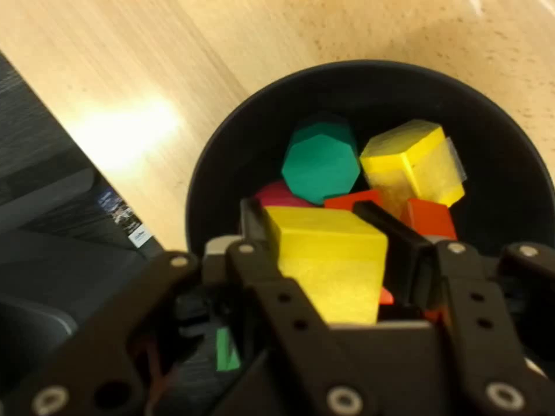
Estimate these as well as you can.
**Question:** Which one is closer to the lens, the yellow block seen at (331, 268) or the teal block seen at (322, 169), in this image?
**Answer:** The yellow block

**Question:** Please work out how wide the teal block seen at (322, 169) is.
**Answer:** 0.04 metres

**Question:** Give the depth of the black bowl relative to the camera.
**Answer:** 0.18 metres

